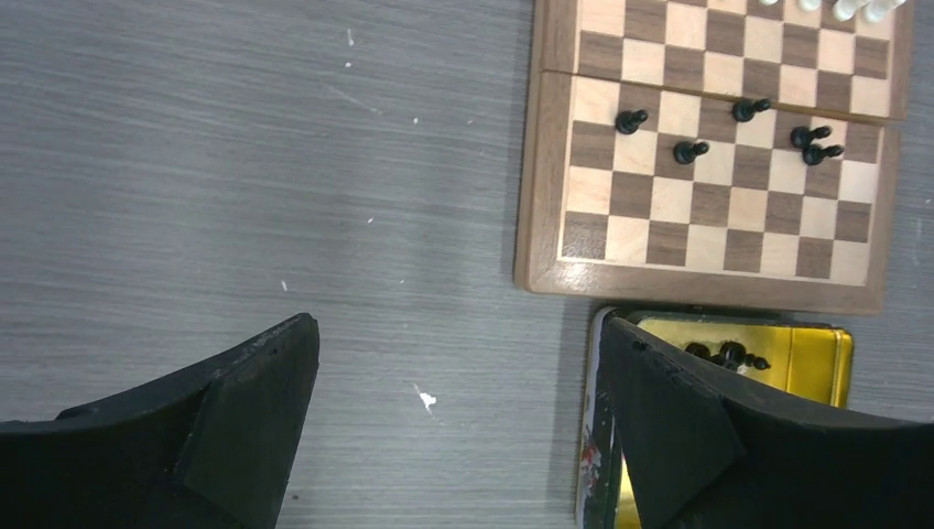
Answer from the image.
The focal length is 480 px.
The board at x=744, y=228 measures 5.6 inches across.
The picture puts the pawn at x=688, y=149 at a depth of 12.5 inches.
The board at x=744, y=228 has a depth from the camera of 13.3 inches.
